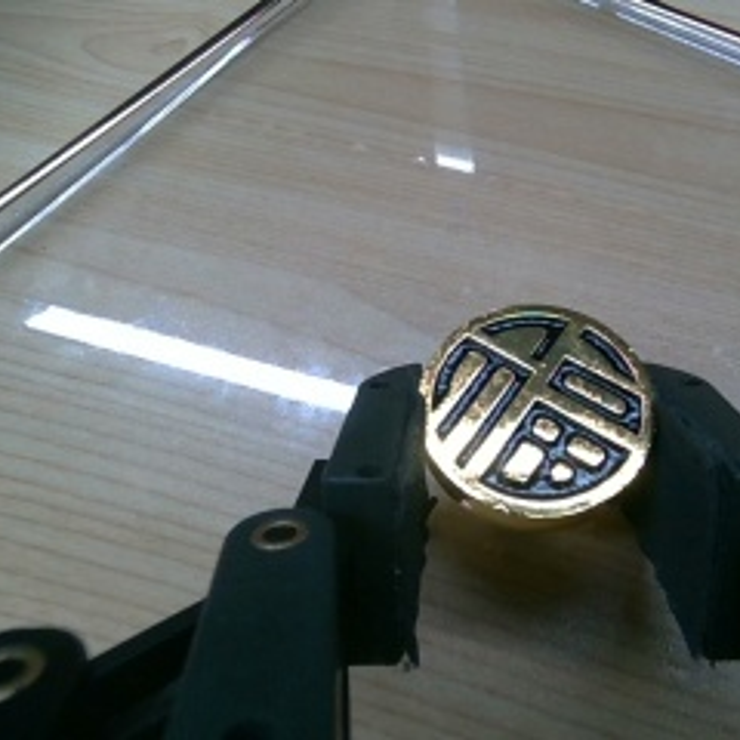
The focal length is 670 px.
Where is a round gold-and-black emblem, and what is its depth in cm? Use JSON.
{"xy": [538, 396], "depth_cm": 9.0}
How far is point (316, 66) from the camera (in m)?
0.172
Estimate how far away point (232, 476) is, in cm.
11.9
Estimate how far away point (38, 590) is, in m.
0.109
